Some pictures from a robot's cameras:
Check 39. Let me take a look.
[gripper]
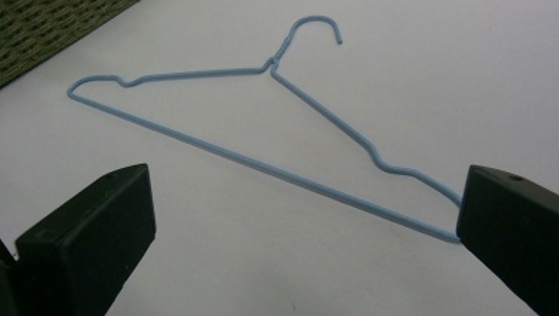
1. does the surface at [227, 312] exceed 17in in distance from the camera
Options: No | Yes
No
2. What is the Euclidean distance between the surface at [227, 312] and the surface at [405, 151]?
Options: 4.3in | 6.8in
6.8in
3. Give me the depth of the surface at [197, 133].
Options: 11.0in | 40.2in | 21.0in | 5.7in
11.0in
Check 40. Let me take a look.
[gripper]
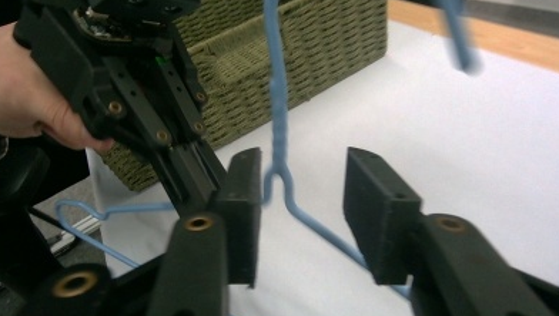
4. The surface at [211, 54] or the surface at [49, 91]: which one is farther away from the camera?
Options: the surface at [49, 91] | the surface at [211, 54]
the surface at [211, 54]
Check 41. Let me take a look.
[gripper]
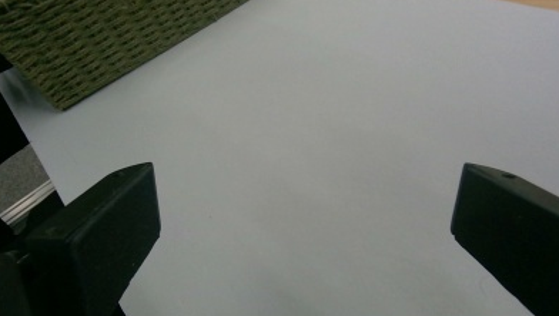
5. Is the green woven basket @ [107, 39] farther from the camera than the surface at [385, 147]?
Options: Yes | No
Yes
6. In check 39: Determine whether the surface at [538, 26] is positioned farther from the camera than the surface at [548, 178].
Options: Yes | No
Yes
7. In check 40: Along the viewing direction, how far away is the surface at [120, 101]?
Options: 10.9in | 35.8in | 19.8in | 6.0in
6.0in
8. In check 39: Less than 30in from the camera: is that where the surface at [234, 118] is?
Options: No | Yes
Yes
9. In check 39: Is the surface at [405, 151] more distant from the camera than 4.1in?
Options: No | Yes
Yes
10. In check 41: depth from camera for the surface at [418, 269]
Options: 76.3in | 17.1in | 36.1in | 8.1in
8.1in
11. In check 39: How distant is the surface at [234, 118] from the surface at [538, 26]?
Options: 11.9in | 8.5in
11.9in
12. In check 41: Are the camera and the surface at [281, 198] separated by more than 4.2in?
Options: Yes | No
Yes
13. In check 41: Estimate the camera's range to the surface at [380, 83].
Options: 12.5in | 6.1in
12.5in
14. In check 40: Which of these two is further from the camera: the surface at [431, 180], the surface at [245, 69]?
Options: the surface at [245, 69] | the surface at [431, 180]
the surface at [245, 69]
